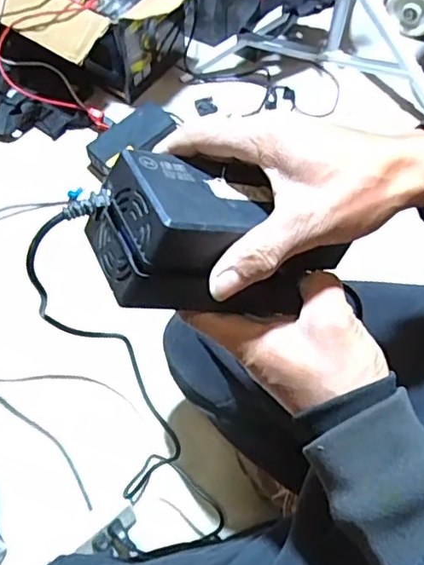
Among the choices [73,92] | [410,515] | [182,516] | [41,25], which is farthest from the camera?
[73,92]

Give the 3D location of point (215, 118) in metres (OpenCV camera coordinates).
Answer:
(0.007, -0.313, 1.058)

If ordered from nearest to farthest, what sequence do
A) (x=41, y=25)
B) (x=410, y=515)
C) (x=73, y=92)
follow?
1. (x=410, y=515)
2. (x=41, y=25)
3. (x=73, y=92)

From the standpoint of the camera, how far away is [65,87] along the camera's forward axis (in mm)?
1054

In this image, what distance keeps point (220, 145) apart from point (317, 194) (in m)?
0.06

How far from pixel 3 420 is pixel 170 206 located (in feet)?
2.18

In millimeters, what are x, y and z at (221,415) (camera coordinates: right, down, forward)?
(9, 144, 633)

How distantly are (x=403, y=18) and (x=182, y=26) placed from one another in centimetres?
46.5

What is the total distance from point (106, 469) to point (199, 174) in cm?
59.8

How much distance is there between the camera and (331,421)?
1.056 feet

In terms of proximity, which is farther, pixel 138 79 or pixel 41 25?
pixel 138 79

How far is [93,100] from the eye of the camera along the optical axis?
109.4cm

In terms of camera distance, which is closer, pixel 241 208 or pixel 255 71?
pixel 241 208

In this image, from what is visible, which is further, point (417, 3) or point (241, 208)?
point (417, 3)

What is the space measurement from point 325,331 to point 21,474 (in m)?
0.64

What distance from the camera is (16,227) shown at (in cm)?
97.6

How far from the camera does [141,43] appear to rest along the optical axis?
41.00 inches

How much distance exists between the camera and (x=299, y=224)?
0.994 ft

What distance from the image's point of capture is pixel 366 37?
1195 millimetres

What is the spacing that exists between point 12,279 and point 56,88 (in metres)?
0.40

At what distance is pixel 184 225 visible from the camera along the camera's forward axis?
28.4 centimetres

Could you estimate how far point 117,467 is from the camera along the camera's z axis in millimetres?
813

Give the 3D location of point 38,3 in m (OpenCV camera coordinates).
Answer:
(-0.312, -0.503, 0.963)
